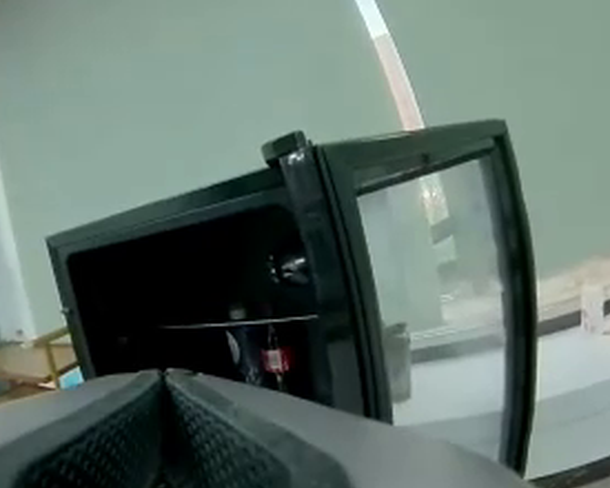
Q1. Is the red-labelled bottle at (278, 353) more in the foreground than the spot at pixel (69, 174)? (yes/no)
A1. Yes.

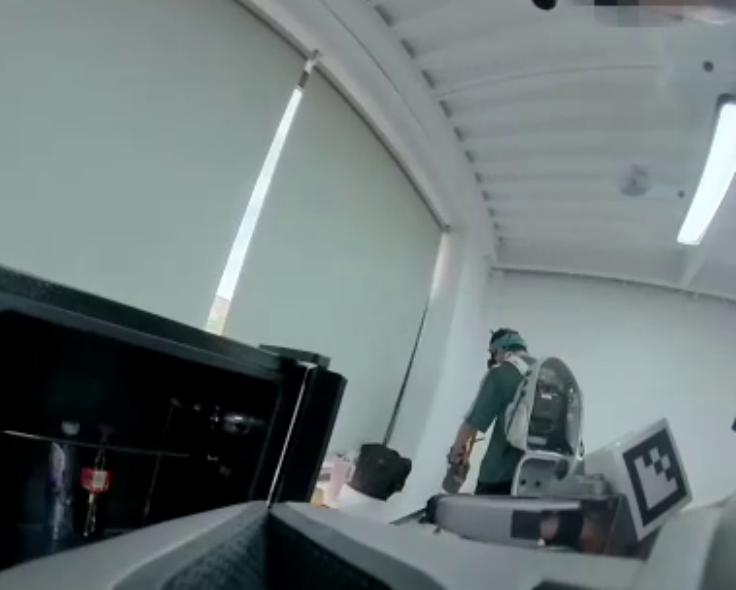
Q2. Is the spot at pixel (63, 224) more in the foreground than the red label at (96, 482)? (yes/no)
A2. No.

